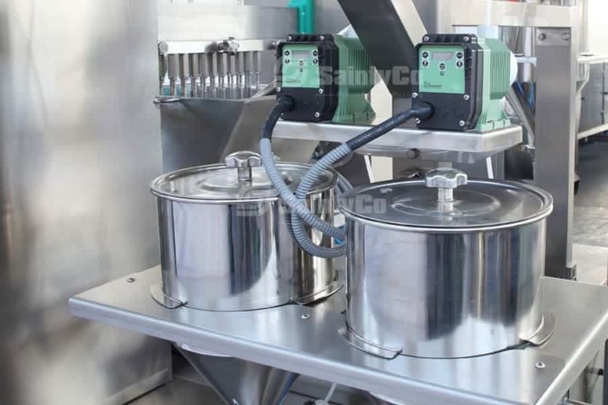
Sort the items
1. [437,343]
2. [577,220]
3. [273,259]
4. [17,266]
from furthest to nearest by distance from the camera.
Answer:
[577,220] → [17,266] → [273,259] → [437,343]

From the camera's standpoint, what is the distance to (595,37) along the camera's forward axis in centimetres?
489

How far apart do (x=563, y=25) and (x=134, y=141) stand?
94cm

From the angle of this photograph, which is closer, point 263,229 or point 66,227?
point 263,229

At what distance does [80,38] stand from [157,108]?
9.1 inches

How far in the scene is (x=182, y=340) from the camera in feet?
3.53

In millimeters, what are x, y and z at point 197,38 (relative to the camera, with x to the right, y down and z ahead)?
(-236, -364, 1579)

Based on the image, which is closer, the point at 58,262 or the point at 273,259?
the point at 273,259

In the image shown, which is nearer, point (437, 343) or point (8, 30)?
point (437, 343)

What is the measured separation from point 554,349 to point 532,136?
1.18 metres

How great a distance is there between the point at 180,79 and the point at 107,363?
64cm

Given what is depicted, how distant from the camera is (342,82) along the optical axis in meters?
1.09

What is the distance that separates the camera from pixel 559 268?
5.42ft

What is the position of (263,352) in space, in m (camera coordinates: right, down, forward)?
(-0.06, 0.21, 0.99)

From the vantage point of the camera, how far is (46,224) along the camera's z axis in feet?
4.44

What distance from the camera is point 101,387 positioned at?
4.96 ft

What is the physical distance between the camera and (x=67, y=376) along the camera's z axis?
1438mm

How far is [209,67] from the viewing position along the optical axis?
1640 millimetres

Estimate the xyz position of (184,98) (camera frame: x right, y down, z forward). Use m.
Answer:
(-0.26, -0.23, 1.54)

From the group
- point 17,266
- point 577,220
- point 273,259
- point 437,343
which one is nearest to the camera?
point 437,343

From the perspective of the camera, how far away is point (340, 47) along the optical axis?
1064mm

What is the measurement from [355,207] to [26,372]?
77cm

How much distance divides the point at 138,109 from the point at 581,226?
3475 mm
